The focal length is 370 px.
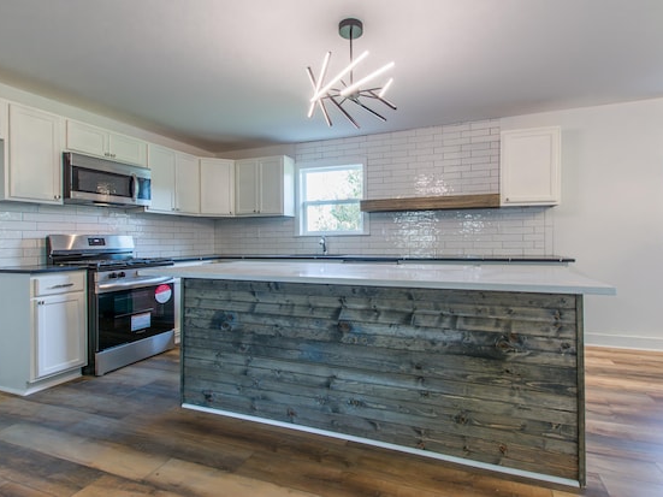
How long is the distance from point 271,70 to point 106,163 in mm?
1910

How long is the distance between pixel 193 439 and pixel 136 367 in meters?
1.55

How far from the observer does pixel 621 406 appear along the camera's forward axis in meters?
2.34

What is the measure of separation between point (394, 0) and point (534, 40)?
109cm

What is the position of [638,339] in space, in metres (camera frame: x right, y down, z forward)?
(3.11, 0.92, 3.57)

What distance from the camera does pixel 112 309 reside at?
327 cm

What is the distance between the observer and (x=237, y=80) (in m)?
3.05

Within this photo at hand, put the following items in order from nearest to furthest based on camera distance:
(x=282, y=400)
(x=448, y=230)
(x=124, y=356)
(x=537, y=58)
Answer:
(x=282, y=400) < (x=537, y=58) < (x=124, y=356) < (x=448, y=230)

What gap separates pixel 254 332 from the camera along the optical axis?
7.51ft

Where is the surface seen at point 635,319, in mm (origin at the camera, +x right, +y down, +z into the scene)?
(3103, 723, 3592)

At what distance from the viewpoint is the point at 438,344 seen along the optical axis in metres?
1.84

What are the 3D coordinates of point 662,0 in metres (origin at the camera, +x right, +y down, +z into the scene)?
(1.86, -1.39, 1.97)

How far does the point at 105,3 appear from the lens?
210 centimetres

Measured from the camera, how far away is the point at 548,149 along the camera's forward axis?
3543mm

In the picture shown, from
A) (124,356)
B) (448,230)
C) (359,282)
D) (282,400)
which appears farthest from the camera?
(448,230)

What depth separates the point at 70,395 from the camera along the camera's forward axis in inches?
108

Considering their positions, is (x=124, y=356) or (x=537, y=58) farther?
(x=124, y=356)

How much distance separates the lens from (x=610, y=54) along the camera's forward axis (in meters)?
2.57

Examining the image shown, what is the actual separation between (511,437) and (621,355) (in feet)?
8.34

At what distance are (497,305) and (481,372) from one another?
34 centimetres

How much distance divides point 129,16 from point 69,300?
7.12 feet

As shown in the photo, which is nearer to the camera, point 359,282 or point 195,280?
point 359,282

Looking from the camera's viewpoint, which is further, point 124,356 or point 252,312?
point 124,356
